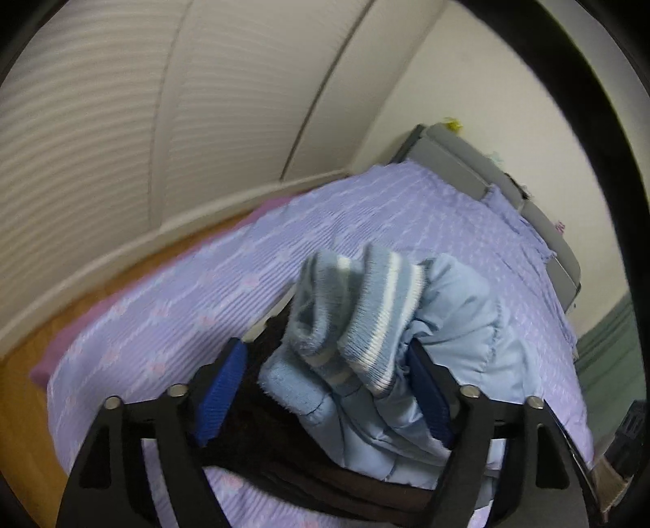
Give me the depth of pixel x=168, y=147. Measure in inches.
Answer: around 26.6 in
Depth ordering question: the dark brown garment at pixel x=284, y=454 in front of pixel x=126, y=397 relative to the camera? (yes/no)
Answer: yes
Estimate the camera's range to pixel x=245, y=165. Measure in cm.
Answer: around 114.1 cm
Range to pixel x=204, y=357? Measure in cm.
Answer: around 26.9 cm
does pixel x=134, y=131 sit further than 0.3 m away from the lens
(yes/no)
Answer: yes
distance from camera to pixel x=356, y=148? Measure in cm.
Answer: around 201.7 cm
